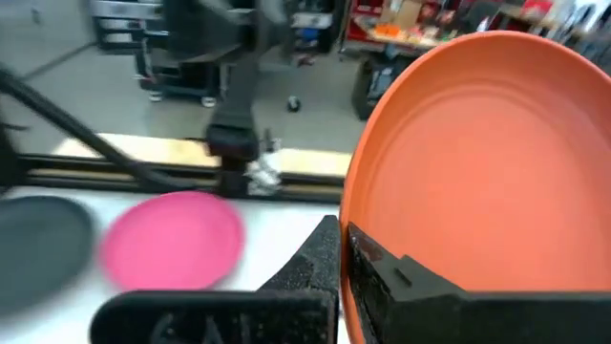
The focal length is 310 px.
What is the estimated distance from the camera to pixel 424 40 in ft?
7.952

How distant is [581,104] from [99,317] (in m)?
0.215

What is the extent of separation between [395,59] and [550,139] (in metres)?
2.556

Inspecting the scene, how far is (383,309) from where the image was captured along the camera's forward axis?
6.3 cm

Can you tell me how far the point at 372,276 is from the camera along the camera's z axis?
2.72 inches

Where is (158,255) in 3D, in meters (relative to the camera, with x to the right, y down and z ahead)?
(-0.206, 0.115, 0.431)

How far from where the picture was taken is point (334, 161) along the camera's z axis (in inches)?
26.35

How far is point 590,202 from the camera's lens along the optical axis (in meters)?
0.163

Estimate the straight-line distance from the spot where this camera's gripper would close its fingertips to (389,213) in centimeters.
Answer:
3.8

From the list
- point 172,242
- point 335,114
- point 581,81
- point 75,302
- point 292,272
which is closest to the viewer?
point 292,272

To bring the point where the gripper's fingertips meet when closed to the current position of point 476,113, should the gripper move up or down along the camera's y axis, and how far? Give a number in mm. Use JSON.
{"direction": "up", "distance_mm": 49}

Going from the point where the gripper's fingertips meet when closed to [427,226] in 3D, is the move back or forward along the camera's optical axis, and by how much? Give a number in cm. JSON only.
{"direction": "forward", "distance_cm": 3.3}

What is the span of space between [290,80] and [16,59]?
2372mm

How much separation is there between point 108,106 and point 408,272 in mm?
2778

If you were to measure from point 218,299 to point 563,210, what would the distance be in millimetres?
192

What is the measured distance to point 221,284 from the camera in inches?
16.42

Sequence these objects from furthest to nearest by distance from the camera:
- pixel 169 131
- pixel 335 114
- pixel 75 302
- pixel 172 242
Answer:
pixel 335 114, pixel 169 131, pixel 172 242, pixel 75 302

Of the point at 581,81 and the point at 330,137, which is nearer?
the point at 581,81

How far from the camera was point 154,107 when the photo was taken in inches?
94.74

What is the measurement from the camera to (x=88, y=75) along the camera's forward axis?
8.612ft

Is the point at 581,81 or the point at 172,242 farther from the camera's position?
the point at 172,242

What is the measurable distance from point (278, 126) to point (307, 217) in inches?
75.48

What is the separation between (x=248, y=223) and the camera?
1.657 feet

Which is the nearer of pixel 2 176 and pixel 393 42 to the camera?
pixel 2 176

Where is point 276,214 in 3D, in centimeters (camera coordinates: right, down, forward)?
(-5.1, 6.9, 52.6)

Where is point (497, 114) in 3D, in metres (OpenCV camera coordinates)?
(0.099, -0.031, 0.158)

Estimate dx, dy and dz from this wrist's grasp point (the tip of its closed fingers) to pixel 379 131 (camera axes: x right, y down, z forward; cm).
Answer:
(2.0, -3.6, 1.9)
